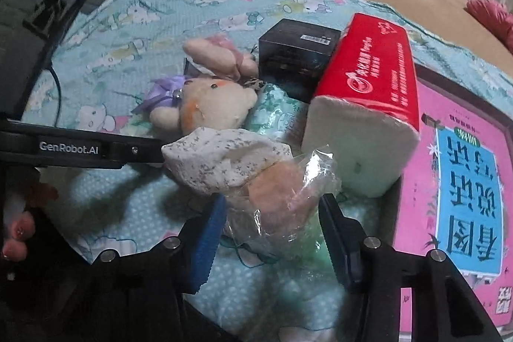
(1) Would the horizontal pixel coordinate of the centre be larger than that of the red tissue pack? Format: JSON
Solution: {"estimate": "no"}
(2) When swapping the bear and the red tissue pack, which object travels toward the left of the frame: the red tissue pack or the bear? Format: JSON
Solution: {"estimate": "the red tissue pack"}
